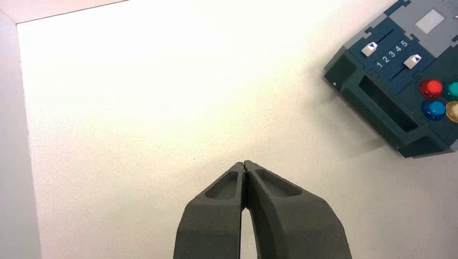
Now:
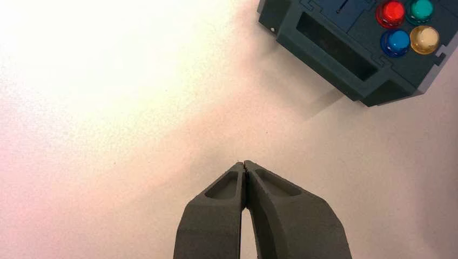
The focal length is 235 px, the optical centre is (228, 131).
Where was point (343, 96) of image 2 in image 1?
[384, 145]
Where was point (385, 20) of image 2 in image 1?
[426, 92]
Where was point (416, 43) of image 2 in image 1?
[451, 113]
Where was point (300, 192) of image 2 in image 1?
on the gripper
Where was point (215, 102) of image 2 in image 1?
[280, 129]
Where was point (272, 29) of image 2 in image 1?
[334, 83]
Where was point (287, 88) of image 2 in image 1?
[338, 130]
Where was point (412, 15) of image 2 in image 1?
[448, 92]
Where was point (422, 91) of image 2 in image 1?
[453, 150]
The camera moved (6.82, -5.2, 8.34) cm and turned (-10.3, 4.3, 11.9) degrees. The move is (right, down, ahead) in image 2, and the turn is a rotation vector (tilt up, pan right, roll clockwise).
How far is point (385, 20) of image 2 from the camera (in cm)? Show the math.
Match in image 1: (426, 92)
Lens distortion: small
Corrected for the turn = (426, 92) rotated by (10.3, -4.3, -11.9) degrees = (392, 11)
Disparity in y = 11 - 20 = -9 px, too small to triangulate
Depth by eye ≈ 25.2 cm
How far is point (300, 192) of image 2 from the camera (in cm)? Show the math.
Match in image 1: it moves with the camera, so can't triangulate
Depth by eye ≈ 9.2 cm
